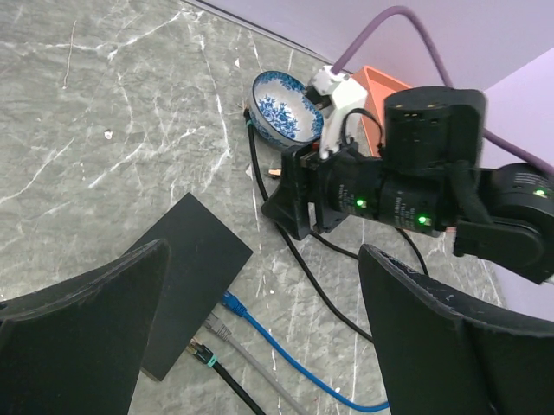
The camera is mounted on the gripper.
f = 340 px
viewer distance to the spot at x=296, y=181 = 0.328 m.
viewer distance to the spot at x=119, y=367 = 0.105 m.
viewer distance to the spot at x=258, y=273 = 0.406 m.
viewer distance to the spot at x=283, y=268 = 0.429 m.
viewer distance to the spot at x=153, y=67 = 0.440 m.
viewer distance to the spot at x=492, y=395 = 0.061 m.
